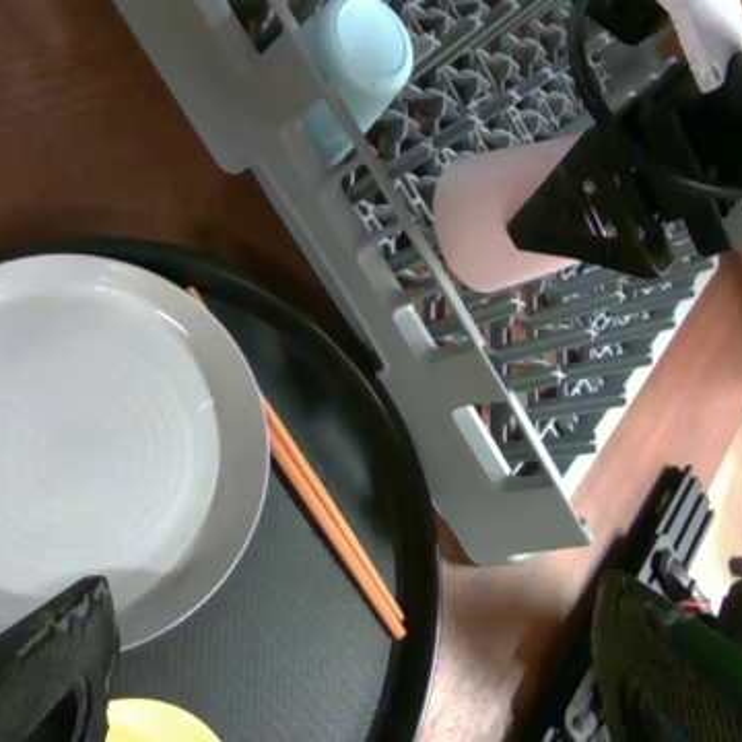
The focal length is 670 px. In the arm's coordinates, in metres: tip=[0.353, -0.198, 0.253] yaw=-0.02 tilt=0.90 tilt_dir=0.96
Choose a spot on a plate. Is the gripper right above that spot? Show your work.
Plate: at (58, 442)
Going straight down, the gripper lands at: (23, 561)
Gap right in the image: about 0.009 m
Gap up in the image: about 0.055 m
Image right, in the arm's axes = (cos(yaw), sin(yaw)) = (cos(-0.02), sin(-0.02)) = (1.000, -0.020)
Image up, in the arm's axes = (-sin(yaw), cos(yaw)) = (0.020, 1.000)
Move = gap right * image right + gap up * image up = 0.009 * (1.000, -0.020) + 0.055 * (0.020, 1.000) = (0.010, 0.055) m
New position = tip + move = (0.353, -0.198) + (0.010, 0.055) = (0.363, -0.143) m
Distance to move = sqrt(0.010^2 + 0.055^2) = 0.056 m
Lined up (within 0.02 m)? 0.056 >= 0.02, so no
